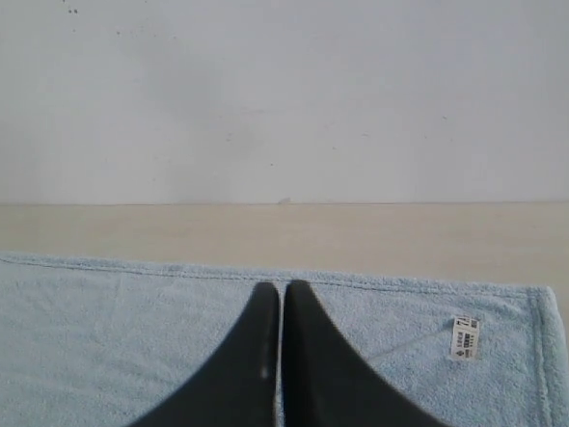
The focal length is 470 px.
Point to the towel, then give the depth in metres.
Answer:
[104, 334], 0.503 metres

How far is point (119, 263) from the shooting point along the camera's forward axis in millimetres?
635

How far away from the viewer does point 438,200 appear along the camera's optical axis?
0.667 metres

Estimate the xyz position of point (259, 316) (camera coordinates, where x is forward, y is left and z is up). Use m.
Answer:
(0.097, 0.005, -0.021)

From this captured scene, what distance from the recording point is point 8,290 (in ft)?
2.009

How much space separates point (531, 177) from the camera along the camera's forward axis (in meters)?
0.615

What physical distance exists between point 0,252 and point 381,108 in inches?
23.38

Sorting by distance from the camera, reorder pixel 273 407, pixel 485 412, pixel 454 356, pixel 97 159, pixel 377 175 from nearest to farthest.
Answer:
pixel 273 407 < pixel 485 412 < pixel 454 356 < pixel 377 175 < pixel 97 159

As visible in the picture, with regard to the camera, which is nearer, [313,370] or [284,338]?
[313,370]

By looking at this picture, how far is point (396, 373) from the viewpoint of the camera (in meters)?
0.400

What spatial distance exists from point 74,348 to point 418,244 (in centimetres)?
39.5

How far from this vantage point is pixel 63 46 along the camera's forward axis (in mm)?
693

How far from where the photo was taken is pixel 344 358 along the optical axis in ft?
0.273

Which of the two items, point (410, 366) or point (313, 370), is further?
point (410, 366)

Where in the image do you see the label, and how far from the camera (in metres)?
[465,338], 0.424 metres

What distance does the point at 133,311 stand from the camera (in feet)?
1.750

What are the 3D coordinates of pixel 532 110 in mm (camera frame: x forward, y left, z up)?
(569, -298, 124)

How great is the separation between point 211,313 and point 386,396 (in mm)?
453

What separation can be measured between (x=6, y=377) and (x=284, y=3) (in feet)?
1.647
